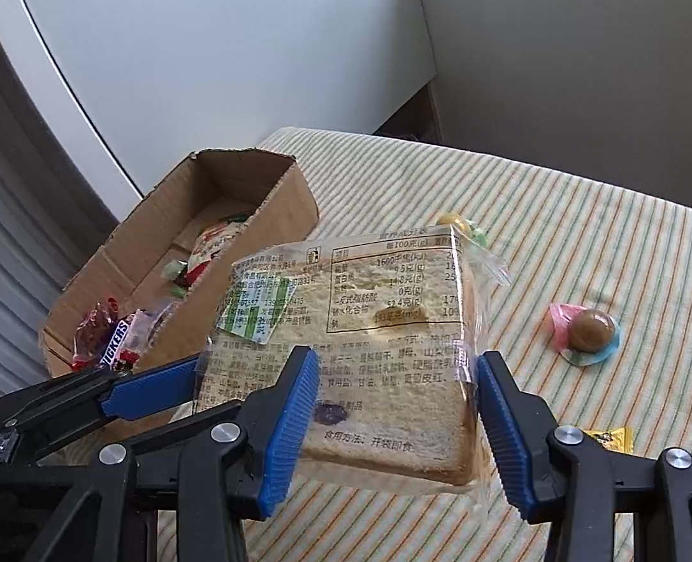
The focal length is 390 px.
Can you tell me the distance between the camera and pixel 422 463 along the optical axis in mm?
97

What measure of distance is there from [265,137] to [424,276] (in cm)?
43.8

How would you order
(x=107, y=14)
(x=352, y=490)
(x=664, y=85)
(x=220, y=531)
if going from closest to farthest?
1. (x=220, y=531)
2. (x=352, y=490)
3. (x=107, y=14)
4. (x=664, y=85)

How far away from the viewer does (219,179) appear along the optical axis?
399mm

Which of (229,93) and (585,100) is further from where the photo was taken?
(585,100)

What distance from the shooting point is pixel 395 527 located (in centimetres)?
17.4

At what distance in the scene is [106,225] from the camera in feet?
1.556

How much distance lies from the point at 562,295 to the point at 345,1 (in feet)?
1.750

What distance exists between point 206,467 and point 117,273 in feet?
1.146

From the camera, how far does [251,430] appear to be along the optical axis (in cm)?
8.3

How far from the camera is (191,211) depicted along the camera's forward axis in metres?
0.401

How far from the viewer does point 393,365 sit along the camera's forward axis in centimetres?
11.1

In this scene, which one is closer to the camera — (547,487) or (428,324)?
(547,487)

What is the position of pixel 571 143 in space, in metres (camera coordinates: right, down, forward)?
(0.437, -0.269, 0.641)

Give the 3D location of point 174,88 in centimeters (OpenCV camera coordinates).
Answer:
(-19.8, -21.0, 37.2)

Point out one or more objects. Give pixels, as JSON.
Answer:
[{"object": "yellow candy", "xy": [609, 438]}, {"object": "yellow ball sweet", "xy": [456, 224]}, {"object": "open cardboard box", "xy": [262, 201]}]

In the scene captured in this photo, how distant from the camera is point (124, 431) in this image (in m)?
0.229

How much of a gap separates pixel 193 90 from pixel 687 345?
1.686 ft
